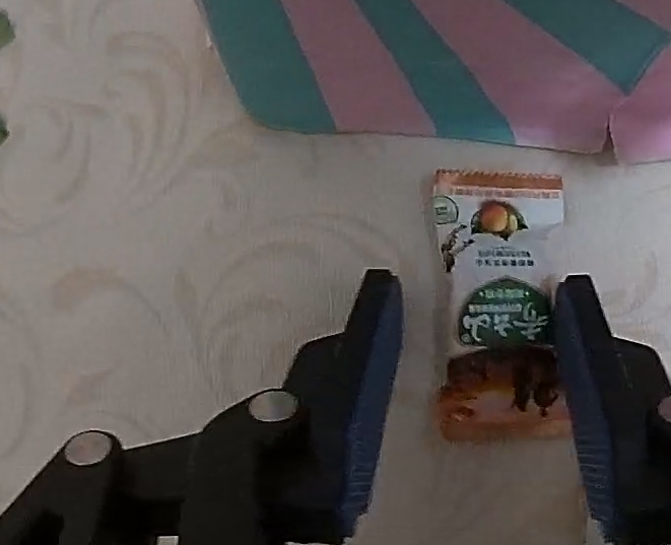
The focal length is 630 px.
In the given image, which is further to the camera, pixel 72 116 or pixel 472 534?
pixel 72 116

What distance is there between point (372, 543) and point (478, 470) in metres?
0.027

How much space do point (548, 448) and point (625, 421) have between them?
44 millimetres

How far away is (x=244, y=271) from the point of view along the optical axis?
0.446 ft

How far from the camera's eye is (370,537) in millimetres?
121

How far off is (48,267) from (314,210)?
6.7cm

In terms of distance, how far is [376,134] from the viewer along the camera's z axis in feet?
0.461

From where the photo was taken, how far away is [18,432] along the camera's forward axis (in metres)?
0.132

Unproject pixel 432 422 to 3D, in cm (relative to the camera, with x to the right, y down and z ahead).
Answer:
(1.9, 3.1, 12.5)

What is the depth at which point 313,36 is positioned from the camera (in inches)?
3.99

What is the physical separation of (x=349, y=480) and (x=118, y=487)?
1.24 inches

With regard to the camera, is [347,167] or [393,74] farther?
[347,167]

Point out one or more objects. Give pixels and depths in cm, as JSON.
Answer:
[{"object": "flowered tablecloth", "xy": [93, 285], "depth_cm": 13.8}, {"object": "small orange-and-green packet", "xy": [495, 305], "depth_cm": 12.5}, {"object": "pink-and-teal cardboard box", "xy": [438, 19], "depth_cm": 9.4}]

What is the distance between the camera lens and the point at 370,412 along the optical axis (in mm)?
94

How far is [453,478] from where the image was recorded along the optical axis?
12.2cm

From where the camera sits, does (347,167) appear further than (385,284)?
Yes

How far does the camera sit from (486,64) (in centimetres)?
10.7

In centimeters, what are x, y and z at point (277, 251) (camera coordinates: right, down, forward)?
(-1.3, -0.4, 13.6)
